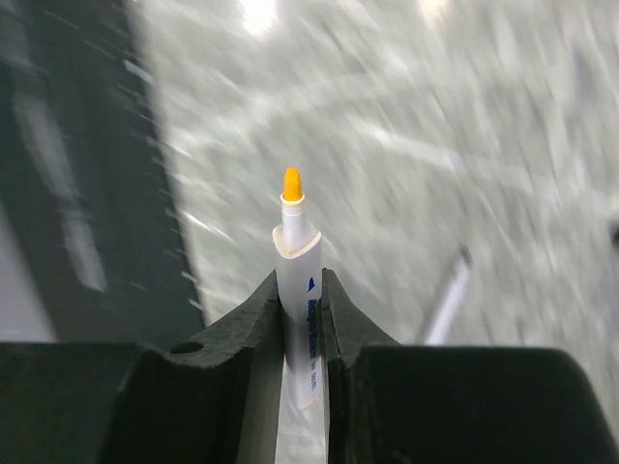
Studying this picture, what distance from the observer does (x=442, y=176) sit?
0.203 meters

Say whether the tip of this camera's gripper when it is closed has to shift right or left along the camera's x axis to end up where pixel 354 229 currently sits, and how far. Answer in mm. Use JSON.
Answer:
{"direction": "right", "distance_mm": 27}

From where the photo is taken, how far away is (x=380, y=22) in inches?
7.04

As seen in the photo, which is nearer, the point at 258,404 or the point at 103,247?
the point at 258,404

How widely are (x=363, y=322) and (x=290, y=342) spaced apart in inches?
1.33

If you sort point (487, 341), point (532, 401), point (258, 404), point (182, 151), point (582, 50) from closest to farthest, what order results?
1. point (532, 401)
2. point (258, 404)
3. point (582, 50)
4. point (182, 151)
5. point (487, 341)

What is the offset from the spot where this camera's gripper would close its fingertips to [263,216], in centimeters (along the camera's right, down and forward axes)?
(-2.6, -2.7, 7.3)

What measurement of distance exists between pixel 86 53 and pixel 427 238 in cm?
20.8

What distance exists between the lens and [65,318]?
10.36 inches

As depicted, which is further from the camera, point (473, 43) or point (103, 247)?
point (103, 247)

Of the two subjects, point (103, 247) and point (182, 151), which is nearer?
point (182, 151)

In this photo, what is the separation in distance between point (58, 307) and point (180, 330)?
3.41 inches

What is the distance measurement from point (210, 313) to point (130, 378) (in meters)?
0.230

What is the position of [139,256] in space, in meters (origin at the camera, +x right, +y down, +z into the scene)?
(-0.112, 0.017, 0.239)

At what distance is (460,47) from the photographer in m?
0.179

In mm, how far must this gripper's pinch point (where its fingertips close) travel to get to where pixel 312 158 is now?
81

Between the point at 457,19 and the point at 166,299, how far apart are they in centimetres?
23.0

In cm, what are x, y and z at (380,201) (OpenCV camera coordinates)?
(3.5, -1.6, 21.2)

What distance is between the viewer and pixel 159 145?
8.34 inches

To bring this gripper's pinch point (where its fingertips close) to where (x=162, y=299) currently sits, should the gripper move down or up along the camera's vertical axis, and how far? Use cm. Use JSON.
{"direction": "down", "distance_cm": 2.7}

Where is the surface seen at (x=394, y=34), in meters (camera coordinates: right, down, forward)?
(0.037, -0.093, 0.180)

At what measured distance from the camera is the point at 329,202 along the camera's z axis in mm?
215

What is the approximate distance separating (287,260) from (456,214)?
0.144 meters

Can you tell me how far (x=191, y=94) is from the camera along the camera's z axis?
0.200 m

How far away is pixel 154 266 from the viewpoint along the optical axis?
0.241m

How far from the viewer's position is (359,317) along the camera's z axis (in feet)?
0.310

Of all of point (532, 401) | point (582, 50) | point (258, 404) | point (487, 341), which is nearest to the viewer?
point (532, 401)
